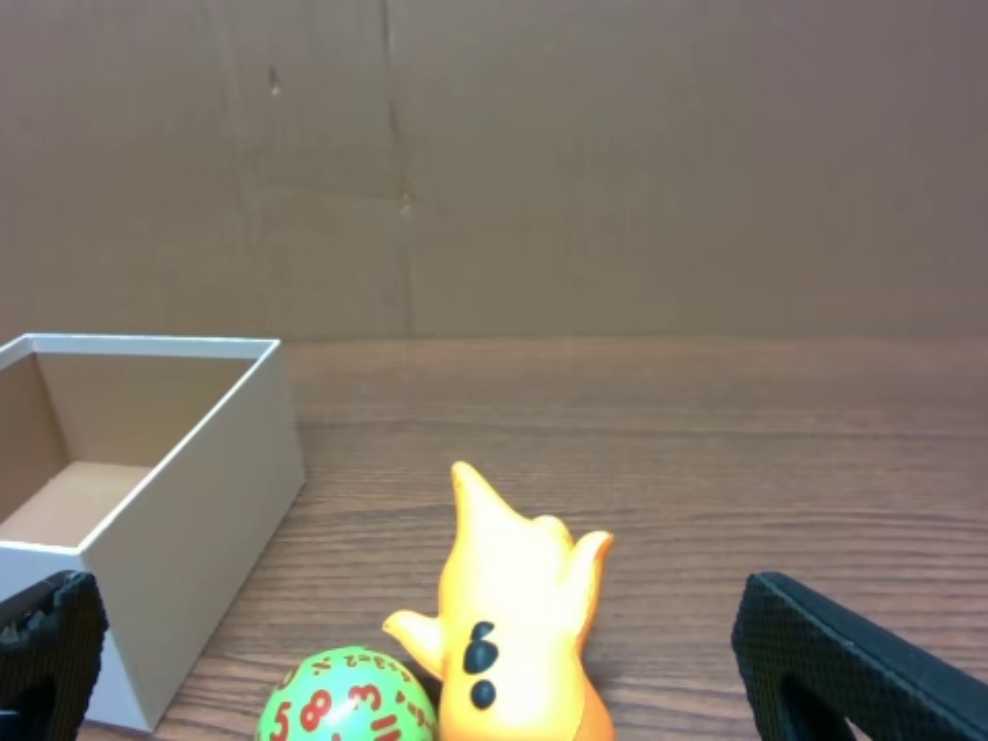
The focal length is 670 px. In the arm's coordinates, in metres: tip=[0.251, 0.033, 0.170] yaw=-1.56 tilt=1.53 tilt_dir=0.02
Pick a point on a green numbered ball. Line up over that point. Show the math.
Green numbered ball: at (348, 696)
Spot straight below the gripper: below the picture
Gap right in the picture ≈ -0.030 m
Gap up in the picture ≈ 0.078 m
Picture right, in the arm's axes = (cos(yaw), sin(yaw)) = (cos(-1.56), sin(-1.56)) = (0.011, -1.000)
Picture up, in the arm's axes = (-sin(yaw), cos(yaw)) = (1.000, 0.011)
Move = gap right × picture right + gap up × picture up = -0.030 × (0.011, -1.000) + 0.078 × (1.000, 0.011) = (0.078, 0.031) m
Goal = tip + move = (0.251, 0.033) + (0.078, 0.031) = (0.329, 0.064) m
Distance to move = √(0.078² + 0.031²) = 0.084 m
Already lined up (within 0.02 m)? 0.084 ≥ 0.02, so no
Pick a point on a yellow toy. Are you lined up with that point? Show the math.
Yellow toy: at (501, 645)
Spot straight below the gripper: below the picture
Gap right in the picture ≈ 0.022 m
Gap up in the picture ≈ 0.098 m
Picture right, in the arm's axes = (cos(yaw), sin(yaw)) = (cos(-1.56), sin(-1.56)) = (0.011, -1.000)
Picture up, in the arm's axes = (-sin(yaw), cos(yaw)) = (1.000, 0.011)
Move = gap right × picture right + gap up × picture up = 0.022 × (0.011, -1.000) + 0.098 × (1.000, 0.011) = (0.098, -0.021) m
Goal = tip + move = (0.251, 0.033) + (0.098, -0.021) = (0.349, 0.012) m
Distance to move = √(0.098² + (-0.021)²) = 0.100 m
Lined up (within 0.02 m)? 0.100 ≥ 0.02, so no
